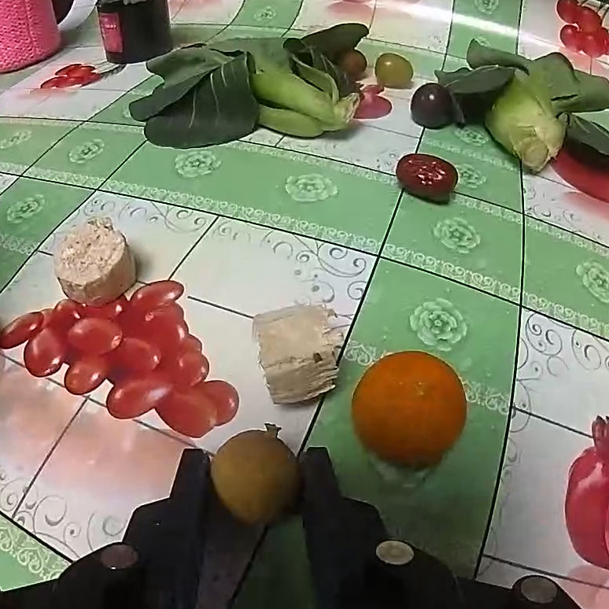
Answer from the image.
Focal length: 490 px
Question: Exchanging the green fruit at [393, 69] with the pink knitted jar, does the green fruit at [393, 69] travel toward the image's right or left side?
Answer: Left.

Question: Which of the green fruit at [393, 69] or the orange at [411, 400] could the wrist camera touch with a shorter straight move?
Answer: The orange.

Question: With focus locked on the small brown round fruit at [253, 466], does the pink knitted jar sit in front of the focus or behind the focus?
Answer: Behind the focus.

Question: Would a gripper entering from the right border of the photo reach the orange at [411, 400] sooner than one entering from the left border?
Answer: Yes.

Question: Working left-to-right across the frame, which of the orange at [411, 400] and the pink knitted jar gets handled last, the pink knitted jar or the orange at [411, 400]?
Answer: The orange.

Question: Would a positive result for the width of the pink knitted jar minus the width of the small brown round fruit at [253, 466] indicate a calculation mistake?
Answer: No.

